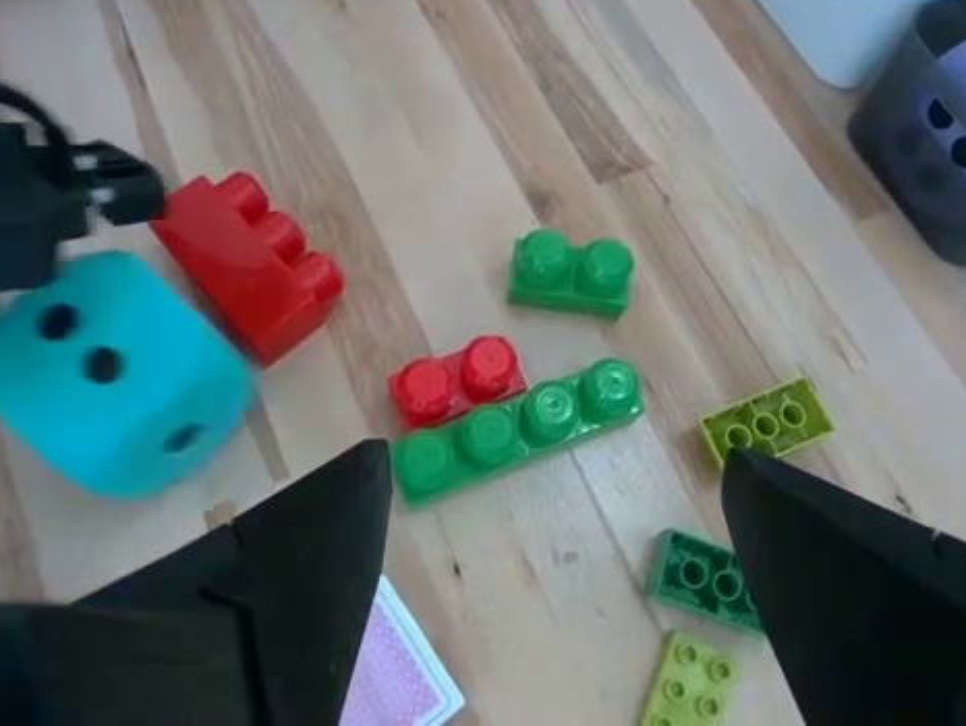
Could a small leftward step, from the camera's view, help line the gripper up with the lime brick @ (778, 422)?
no
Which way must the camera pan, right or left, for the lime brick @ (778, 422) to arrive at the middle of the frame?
right
